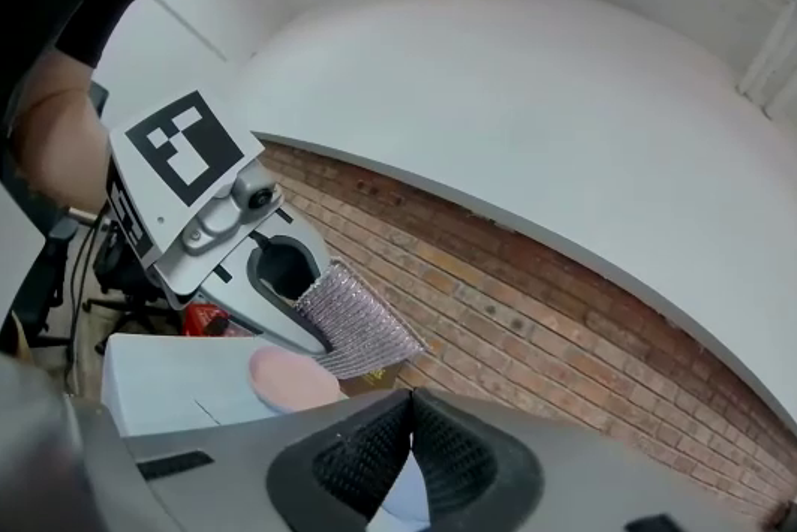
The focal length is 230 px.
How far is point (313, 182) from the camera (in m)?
0.939
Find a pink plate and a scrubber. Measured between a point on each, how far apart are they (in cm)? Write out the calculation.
Pink plate: at (294, 375), depth ≈ 55.3 cm
Scrubber: at (358, 319), depth ≈ 14.7 cm
Offset in the image plane ≈ 38.0 cm
Depth offset = 55.3 - 14.7 = 40.6 cm
Total distance = √(offset in the image plane² + depth offset²) = √(38.0² + 40.6²) = 55.6 cm
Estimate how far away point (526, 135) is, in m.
0.527
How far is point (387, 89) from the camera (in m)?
0.689
